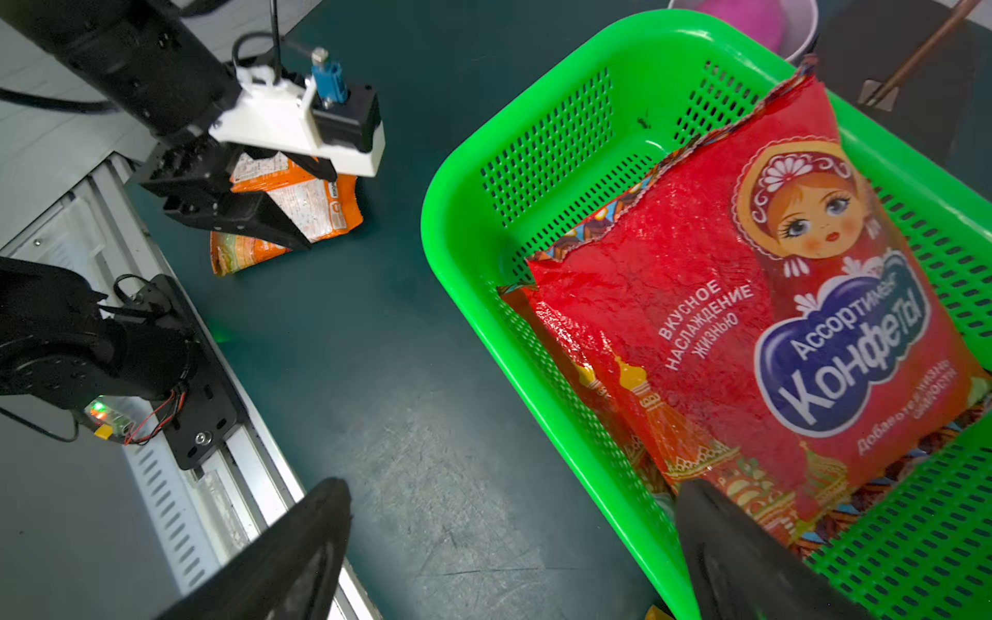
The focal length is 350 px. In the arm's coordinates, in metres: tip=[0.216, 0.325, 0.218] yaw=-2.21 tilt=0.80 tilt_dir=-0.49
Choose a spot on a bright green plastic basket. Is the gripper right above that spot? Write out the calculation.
Bright green plastic basket: at (669, 74)
Going straight down, the gripper lands at: (544, 452)
Offset right in the image: about 0.115 m
Offset up in the image: about 0.278 m
Image right, in the arm's axes = (cos(yaw), sin(yaw)) = (cos(-2.21), sin(-2.21)) = (-0.597, -0.803)
Image up, in the arm's axes = (-sin(yaw), cos(yaw)) = (0.803, -0.597)
Move = offset right * image right + offset up * image up = 0.115 * (-0.597, -0.803) + 0.278 * (0.803, -0.597) = (0.155, -0.258) m
New position = tip + move = (0.216, 0.325) + (0.155, -0.258) = (0.371, 0.067) m
Distance to move = sqrt(0.155^2 + (-0.258)^2) = 0.301 m
Lined up (within 0.02 m)? 0.301 >= 0.02, so no
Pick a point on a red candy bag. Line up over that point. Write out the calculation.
Red candy bag: at (739, 295)
Going straight down, the gripper lands at: (544, 452)
Offset right in the image: about 0.123 m
Offset up in the image: about 0.090 m
Image right, in the arm's axes = (cos(yaw), sin(yaw)) = (cos(-2.21), sin(-2.21)) = (-0.597, -0.803)
Image up, in the arm's axes = (-sin(yaw), cos(yaw)) = (0.803, -0.597)
Move = offset right * image right + offset up * image up = 0.123 * (-0.597, -0.803) + 0.090 * (0.803, -0.597) = (-0.001, -0.152) m
New position = tip + move = (0.216, 0.325) + (-0.001, -0.152) = (0.215, 0.173) m
Distance to move = sqrt((-0.001)^2 + (-0.152)^2) = 0.152 m
Lined up before the move (within 0.02 m)? 0.152 >= 0.02, so no
